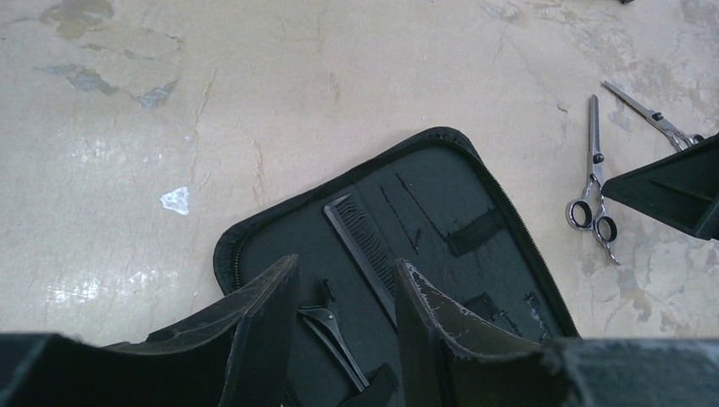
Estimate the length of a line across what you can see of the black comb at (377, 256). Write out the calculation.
Real span ≈ 2.4 cm
Edge pixels: (359, 267), (389, 250)
Apparent span = √((389 − 359)² + (267 − 250)²) = 34 px
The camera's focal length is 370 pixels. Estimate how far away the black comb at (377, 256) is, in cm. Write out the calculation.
Distance = focal length × real span ÷ apparent span = 370 × 2.4 ÷ 34 = 26.1 cm
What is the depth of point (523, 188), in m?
0.311
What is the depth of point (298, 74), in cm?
26.7
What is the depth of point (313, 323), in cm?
21.9
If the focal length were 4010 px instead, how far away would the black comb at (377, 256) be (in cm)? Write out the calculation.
Distance = focal length × real span ÷ apparent span = 4010 × 2.4 ÷ 34 = 283.1 cm
